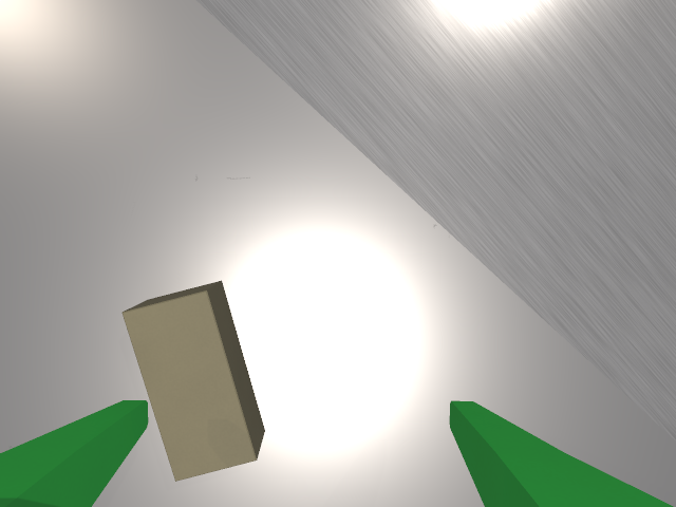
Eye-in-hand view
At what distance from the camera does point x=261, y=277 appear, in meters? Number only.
0.172
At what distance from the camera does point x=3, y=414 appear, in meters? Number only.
0.174
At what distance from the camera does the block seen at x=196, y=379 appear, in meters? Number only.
0.152
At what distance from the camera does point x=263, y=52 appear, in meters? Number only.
0.165
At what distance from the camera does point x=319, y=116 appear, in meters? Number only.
0.166
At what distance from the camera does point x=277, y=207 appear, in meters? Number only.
0.169
